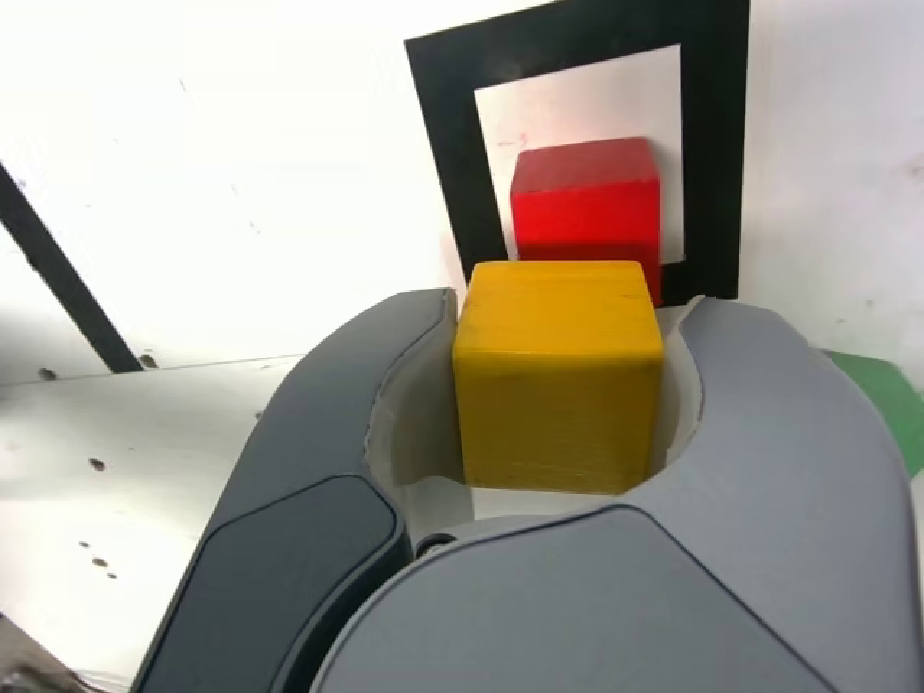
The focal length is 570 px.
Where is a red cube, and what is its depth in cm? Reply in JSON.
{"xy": [585, 201], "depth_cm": 15.0}
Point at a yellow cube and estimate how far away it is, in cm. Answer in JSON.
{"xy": [550, 425], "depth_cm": 11.1}
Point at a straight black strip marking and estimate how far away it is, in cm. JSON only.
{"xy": [20, 220], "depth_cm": 23.4}
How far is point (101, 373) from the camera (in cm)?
28.1
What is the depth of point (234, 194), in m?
0.21
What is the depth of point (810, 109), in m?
0.17
